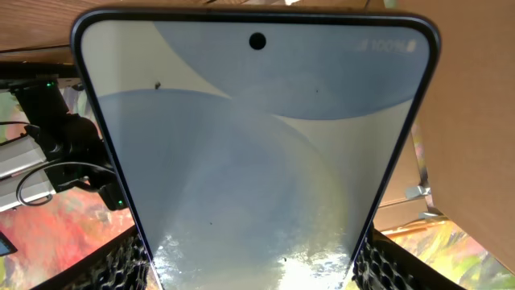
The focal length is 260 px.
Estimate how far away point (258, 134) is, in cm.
6.7
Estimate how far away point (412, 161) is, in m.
0.94
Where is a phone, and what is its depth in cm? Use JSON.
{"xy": [256, 101], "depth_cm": 6.2}
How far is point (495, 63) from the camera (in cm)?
46.5
